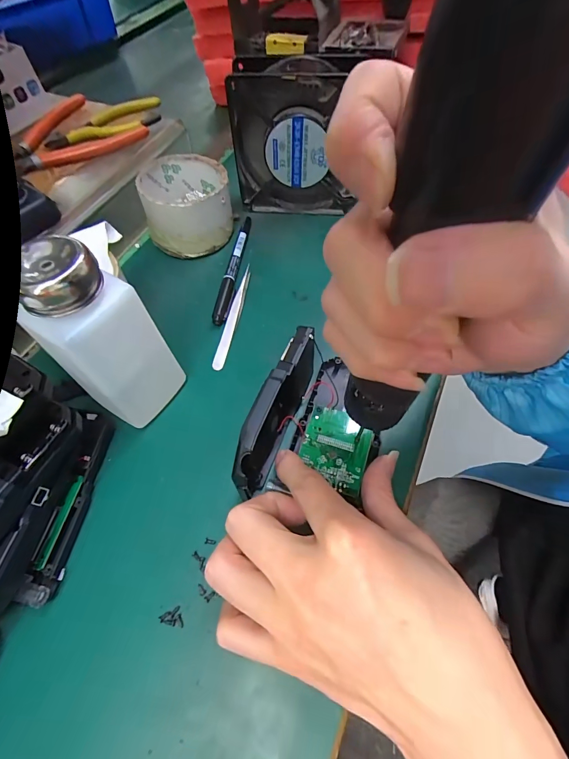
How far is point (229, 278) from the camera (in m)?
0.333
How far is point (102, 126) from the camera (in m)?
0.350
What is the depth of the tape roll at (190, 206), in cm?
34.5
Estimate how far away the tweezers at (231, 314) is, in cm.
30.7
